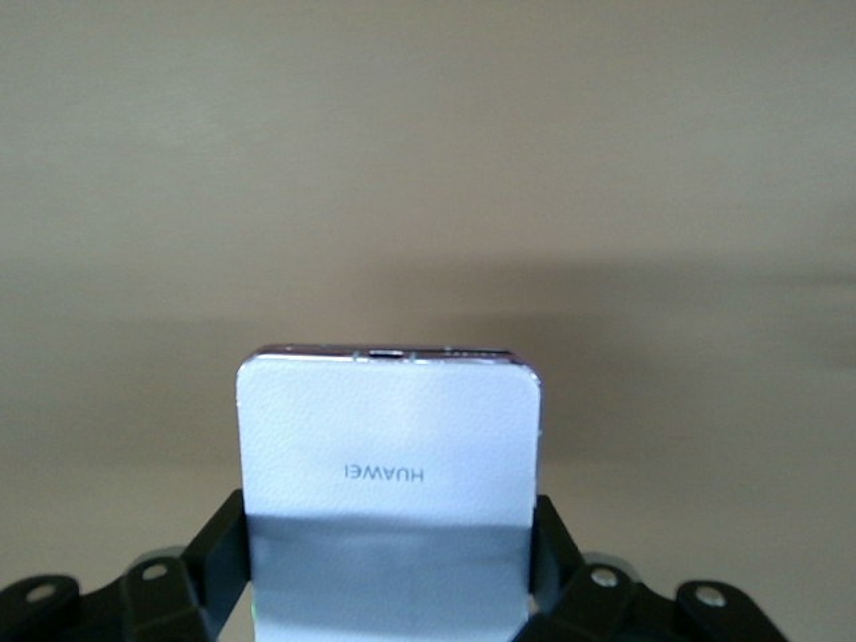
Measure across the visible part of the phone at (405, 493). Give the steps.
Actual span ~ 7.2 cm
Opposite edges: (244, 493), (535, 493)
Span in pixels = 535 - 244 = 291 px
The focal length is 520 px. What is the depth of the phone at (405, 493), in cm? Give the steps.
Distance = focal length * actual span / span in pixels = 520 * 7.2 / 291 = 12.9 cm
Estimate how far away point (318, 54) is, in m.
0.266
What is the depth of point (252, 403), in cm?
12.4
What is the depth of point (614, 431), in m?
0.319
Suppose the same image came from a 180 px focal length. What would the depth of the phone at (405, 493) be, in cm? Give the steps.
Distance = focal length * actual span / span in pixels = 180 * 7.2 / 291 = 4.5 cm
